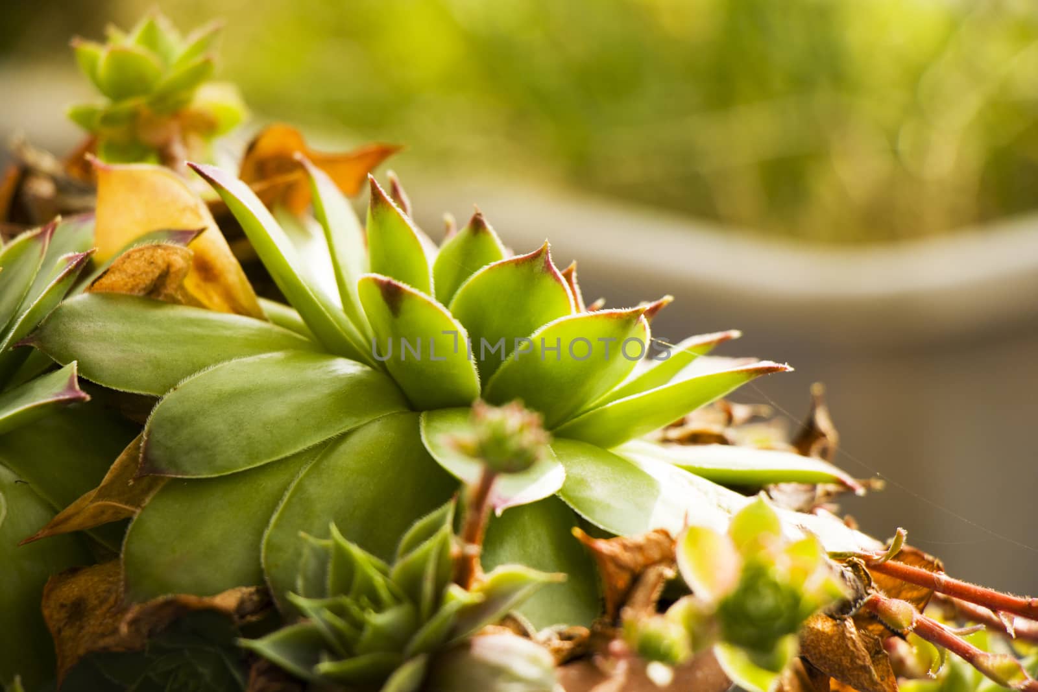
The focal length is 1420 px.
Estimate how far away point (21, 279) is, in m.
0.18
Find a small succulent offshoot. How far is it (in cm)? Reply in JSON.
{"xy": [156, 93], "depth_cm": 23.9}
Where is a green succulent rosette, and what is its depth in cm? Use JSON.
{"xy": [401, 401], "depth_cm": 18.2}
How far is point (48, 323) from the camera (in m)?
0.17
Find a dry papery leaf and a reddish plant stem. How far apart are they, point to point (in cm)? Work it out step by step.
Dry papery leaf: at (124, 622), depth ≈ 15.5 cm
Reddish plant stem: at (473, 530), depth ≈ 14.6 cm
Offset in the image plane ≈ 4.0 cm
Depth offset = 15.5 - 14.6 = 0.9 cm
Distance = sqrt(offset in the image plane^2 + depth offset^2) = sqrt(4.0^2 + 0.9^2) = 4.1 cm
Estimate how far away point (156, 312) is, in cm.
18.2
